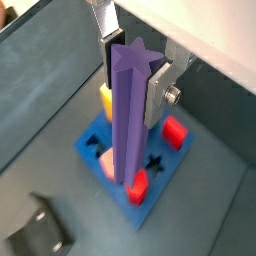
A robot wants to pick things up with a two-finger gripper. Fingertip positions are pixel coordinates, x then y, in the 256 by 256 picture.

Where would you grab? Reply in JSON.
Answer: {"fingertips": [[159, 120], [187, 150]]}

